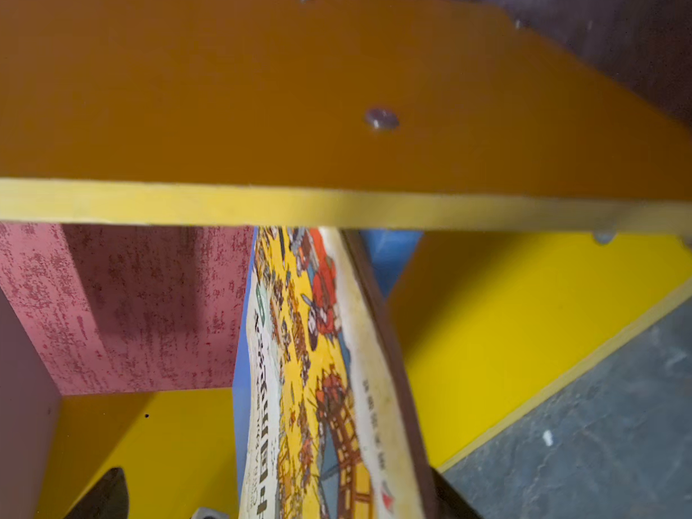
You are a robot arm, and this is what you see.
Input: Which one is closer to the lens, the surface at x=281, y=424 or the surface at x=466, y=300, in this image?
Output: The surface at x=281, y=424.
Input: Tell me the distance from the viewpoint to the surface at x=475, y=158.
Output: 126 mm.
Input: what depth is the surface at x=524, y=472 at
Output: 256 mm.
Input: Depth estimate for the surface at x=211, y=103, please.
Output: 111 mm.
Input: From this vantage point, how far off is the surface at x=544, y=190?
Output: 122 mm.
